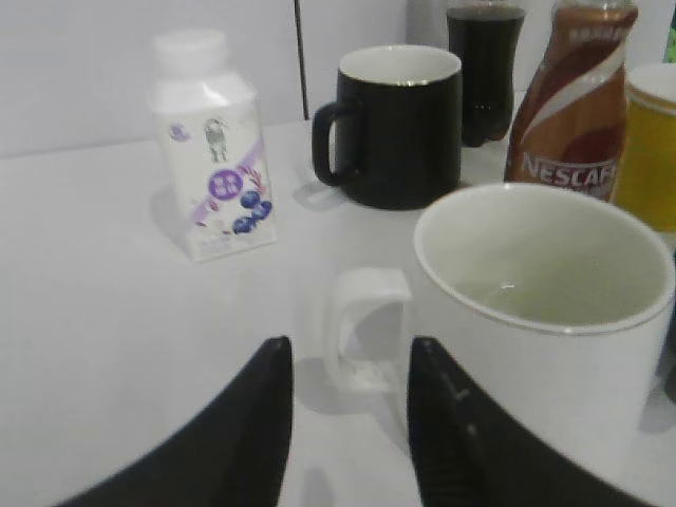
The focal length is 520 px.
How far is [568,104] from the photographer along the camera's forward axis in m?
0.251

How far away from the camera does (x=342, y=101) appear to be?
1.056 feet

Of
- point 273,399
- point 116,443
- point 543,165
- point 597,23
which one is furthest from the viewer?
point 543,165

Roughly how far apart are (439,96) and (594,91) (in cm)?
9.3

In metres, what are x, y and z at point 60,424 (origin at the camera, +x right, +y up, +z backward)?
(-0.117, -0.079, -0.221)

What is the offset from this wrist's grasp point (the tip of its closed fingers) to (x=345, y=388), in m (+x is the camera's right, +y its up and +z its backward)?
(0.000, -0.024, -0.081)

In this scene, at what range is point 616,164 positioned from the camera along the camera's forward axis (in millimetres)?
267

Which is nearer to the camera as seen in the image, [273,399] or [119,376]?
[273,399]

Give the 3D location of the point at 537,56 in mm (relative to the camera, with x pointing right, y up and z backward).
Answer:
(196, 176, -514)

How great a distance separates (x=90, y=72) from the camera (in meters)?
0.426

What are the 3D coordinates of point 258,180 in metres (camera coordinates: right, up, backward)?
(-0.046, 0.032, -0.297)

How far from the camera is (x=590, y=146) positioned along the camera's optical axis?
25.5 centimetres

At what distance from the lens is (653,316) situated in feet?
0.474

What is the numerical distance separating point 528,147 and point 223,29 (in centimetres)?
28.6

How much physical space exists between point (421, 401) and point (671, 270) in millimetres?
105

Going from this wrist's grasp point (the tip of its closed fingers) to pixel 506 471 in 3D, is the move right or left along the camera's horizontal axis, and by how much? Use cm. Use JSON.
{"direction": "right", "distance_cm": 1.9}

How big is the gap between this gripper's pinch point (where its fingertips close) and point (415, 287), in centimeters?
5.9

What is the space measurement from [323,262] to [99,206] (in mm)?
176

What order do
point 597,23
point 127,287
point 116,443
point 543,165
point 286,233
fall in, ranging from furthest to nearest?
point 286,233, point 127,287, point 543,165, point 597,23, point 116,443

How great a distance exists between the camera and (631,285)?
0.172 meters

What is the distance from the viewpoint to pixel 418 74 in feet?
1.189

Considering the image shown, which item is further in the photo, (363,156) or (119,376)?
(363,156)

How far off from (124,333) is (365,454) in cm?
13.8

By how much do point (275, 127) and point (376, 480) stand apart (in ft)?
1.152

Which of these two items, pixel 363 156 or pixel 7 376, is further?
pixel 363 156

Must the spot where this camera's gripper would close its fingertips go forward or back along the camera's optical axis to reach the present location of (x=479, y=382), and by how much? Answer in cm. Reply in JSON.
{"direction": "forward", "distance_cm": 3.9}

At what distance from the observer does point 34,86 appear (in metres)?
0.420
